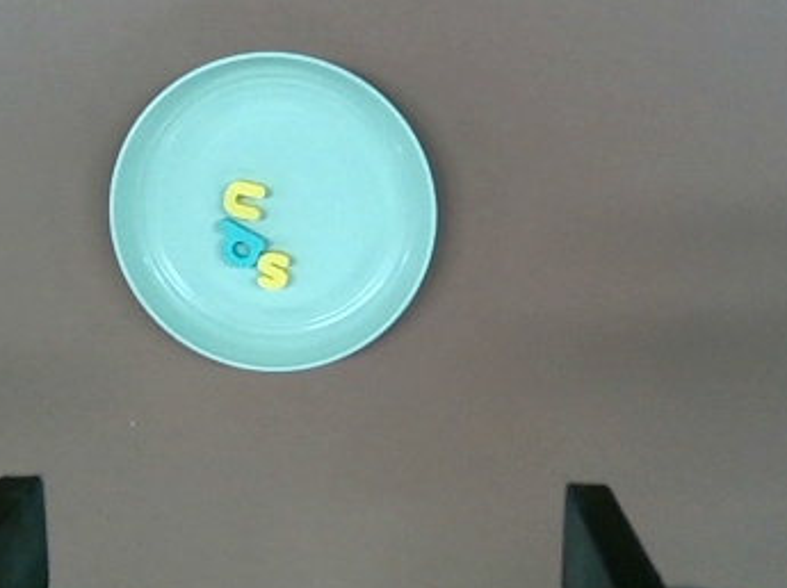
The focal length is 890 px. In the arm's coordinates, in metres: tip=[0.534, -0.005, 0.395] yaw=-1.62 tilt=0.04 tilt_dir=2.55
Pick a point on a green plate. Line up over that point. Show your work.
Green plate: at (341, 153)
Where the gripper would land: (360, 183)
Offset right in the image: about -0.012 m
Offset up in the image: about 0.019 m
Image right, in the arm's axes = (cos(yaw), sin(yaw)) = (cos(-1.62), sin(-1.62)) = (-0.049, -0.999)
Image up, in the arm's axes = (-sin(yaw), cos(yaw)) = (0.999, -0.049)
Move = offset right * image right + offset up * image up = -0.012 * (-0.049, -0.999) + 0.019 * (0.999, -0.049) = (0.020, 0.011) m
New position = tip + move = (0.534, -0.005) + (0.020, 0.011) = (0.554, 0.006) m
Length of the move = sqrt(0.020^2 + 0.011^2) = 0.023 m
Lined up before the move (within 0.02 m)? 0.023 >= 0.02, so no
